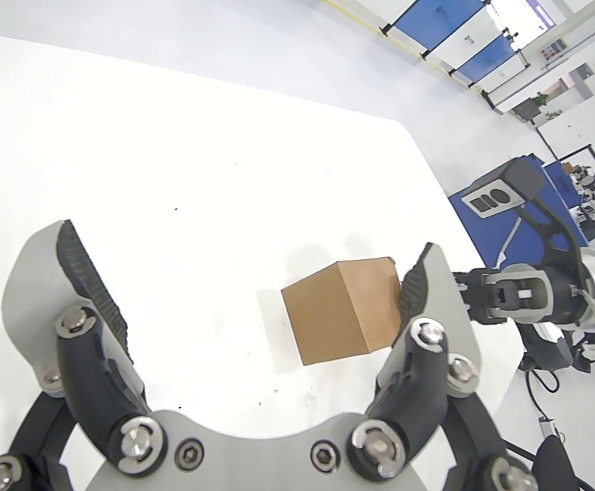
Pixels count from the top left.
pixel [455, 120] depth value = 450.5 centimetres
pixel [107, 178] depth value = 25.2 centimetres
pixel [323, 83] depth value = 235.9 centimetres
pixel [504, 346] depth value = 66.9 centimetres
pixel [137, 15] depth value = 131.6 centimetres
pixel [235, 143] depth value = 38.4 centimetres
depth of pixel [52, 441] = 6.9 centimetres
